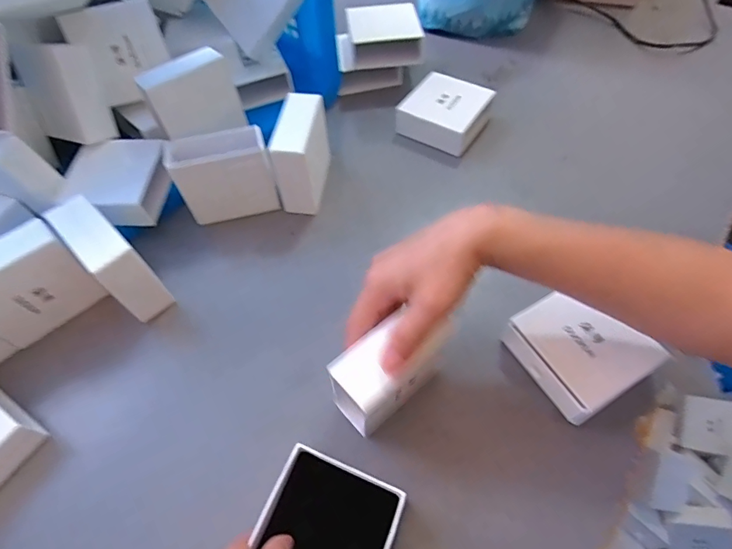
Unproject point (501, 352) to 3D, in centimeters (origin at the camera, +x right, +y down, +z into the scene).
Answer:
(12.3, 7.1, 39.4)

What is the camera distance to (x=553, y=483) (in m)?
0.344

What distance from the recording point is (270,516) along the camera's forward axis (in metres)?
0.306

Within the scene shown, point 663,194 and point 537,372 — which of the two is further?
point 663,194

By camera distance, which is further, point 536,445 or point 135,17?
point 135,17

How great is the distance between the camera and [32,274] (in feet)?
1.232

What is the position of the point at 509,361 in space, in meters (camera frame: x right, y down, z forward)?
(0.129, 0.078, 0.390)

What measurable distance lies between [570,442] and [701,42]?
64.7cm

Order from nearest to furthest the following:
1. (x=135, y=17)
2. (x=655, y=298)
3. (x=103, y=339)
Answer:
1. (x=655, y=298)
2. (x=103, y=339)
3. (x=135, y=17)

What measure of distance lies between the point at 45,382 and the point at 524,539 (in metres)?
0.422

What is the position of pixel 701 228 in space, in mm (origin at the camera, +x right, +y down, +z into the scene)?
(376, -51, 485)

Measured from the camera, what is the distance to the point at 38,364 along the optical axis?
1.302 feet

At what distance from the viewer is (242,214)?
48.0 centimetres

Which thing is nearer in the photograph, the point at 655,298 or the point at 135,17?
the point at 655,298

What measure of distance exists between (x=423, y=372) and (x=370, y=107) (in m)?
0.370

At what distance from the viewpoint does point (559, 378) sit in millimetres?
343

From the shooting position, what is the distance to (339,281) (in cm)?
46.7

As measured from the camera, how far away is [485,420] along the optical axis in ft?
1.224

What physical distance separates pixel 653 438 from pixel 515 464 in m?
0.641

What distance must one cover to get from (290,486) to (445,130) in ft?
1.343

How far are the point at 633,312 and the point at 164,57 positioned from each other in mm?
530

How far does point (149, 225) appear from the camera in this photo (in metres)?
0.455

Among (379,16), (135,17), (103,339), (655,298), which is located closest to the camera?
(655,298)
